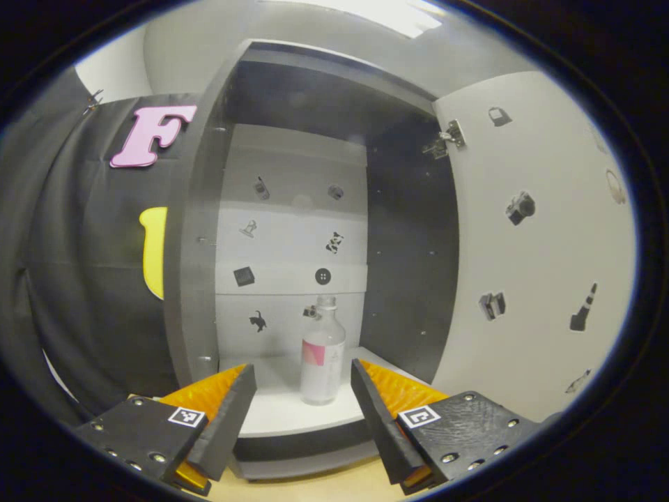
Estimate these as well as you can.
How far is pixel (139, 184) from where the picture was taken? Answer in centimeters.
46.1
ok so pixel (332, 180) and pixel (261, 349), which one is further away from the camera in this shot
pixel (332, 180)
Give the range difference of pixel (332, 282) relative to pixel (251, 255). Answer in centimeters.
8.1
Looking at this photo, what's the depth of pixel (456, 332)? Answer in centimeters.
30.2
In this picture, how far from the camera is pixel (296, 146)? Answer in centimeters.
50.6
